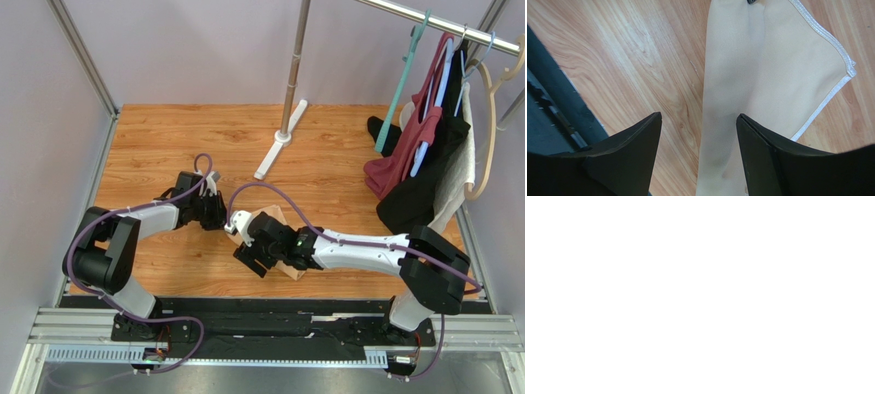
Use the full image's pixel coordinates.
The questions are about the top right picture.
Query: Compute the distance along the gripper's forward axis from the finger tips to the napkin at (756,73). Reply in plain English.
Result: Roughly 6.0 centimeters.
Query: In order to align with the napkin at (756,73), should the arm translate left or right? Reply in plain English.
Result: Going by the photo, right.
